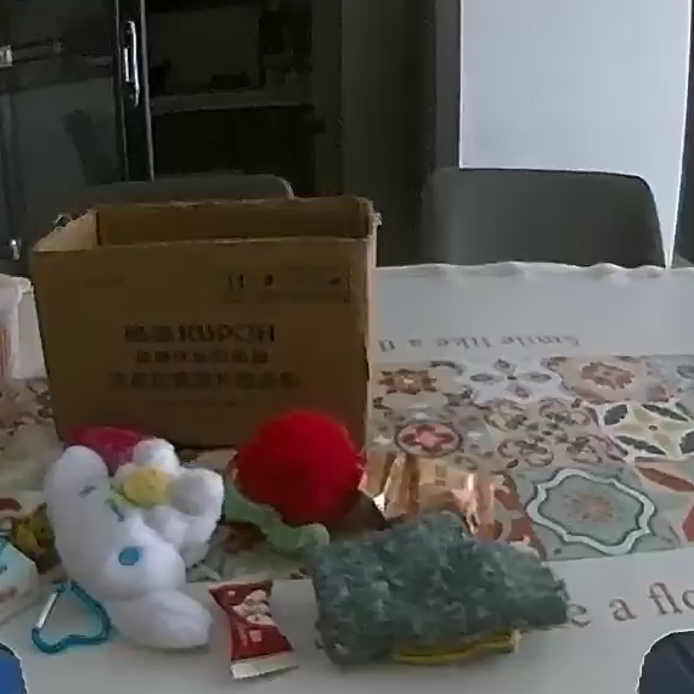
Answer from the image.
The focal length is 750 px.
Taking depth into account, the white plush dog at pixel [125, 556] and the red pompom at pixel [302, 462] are 11.1 cm apart.
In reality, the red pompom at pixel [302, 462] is 6.7 cm wide.
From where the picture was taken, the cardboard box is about 48.5 cm away.
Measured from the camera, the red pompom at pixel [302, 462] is 41.5 cm away.
